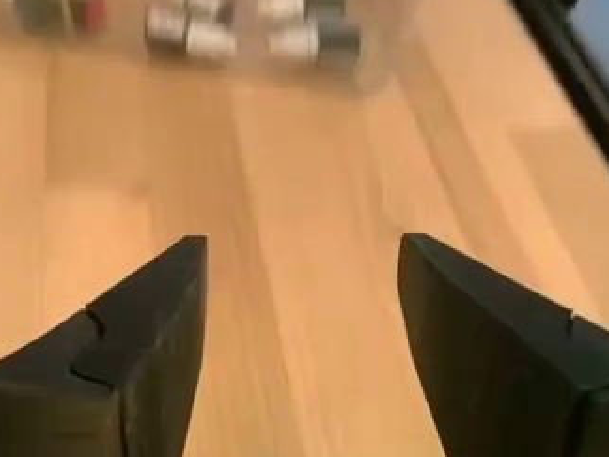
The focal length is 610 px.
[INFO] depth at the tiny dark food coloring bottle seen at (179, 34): 33.0 cm
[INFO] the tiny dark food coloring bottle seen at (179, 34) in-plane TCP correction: 4.0 cm left; 0.5 cm up
